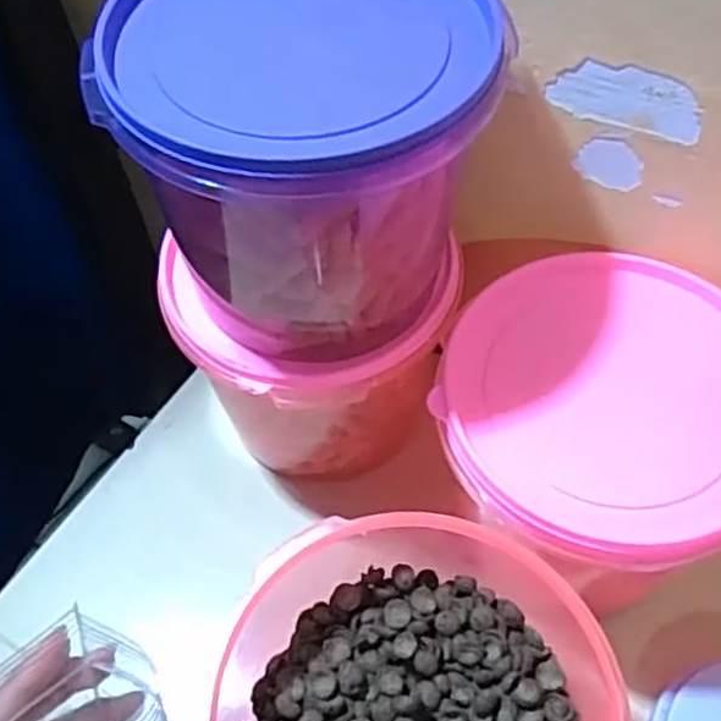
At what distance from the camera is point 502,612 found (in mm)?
474

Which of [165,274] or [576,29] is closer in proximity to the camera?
[576,29]

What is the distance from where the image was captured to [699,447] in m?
0.473

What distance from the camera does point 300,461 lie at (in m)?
0.637

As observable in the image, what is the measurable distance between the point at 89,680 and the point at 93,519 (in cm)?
39.0

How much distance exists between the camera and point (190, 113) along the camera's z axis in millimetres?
390

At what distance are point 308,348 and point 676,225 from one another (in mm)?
248

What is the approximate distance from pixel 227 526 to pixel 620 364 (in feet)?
1.154

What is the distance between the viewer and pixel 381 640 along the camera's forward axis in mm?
475

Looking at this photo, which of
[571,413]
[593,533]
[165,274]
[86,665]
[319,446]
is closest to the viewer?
[86,665]

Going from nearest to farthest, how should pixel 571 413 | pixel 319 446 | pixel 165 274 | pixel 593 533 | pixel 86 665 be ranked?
pixel 86 665
pixel 593 533
pixel 571 413
pixel 165 274
pixel 319 446

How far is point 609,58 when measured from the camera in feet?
1.517

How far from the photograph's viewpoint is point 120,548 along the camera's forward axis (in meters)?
0.649

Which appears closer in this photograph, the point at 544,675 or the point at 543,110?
the point at 544,675

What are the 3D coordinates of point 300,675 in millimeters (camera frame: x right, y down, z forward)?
(-36, 186, 473)

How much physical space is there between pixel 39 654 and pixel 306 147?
0.245m

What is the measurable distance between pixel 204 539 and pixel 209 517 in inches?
0.76

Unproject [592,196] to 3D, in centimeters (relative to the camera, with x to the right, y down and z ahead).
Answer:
(15.4, -10.9, 53.9)

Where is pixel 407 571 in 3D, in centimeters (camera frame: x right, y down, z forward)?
(2.9, 12.8, 48.8)

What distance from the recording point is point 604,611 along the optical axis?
0.578 meters

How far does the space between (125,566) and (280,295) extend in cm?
30.7

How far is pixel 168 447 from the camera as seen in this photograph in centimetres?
70.3

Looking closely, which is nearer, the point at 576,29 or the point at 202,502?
the point at 576,29
